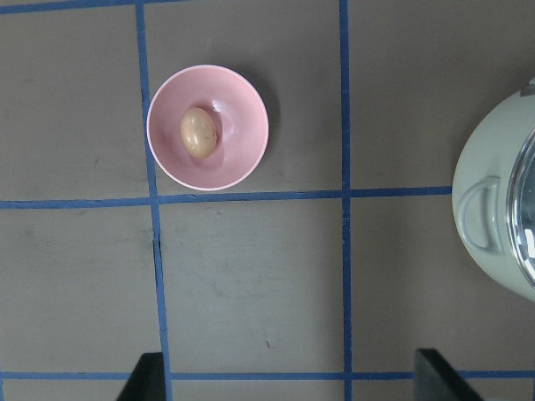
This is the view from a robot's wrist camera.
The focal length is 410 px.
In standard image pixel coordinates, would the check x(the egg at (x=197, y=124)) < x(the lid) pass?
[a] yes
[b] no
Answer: [a] yes
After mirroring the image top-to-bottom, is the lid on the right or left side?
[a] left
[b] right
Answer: [b] right
